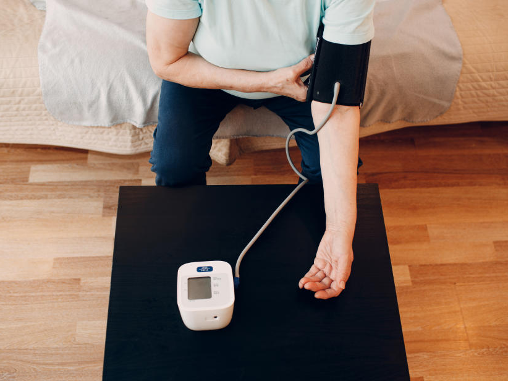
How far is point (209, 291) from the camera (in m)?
0.647
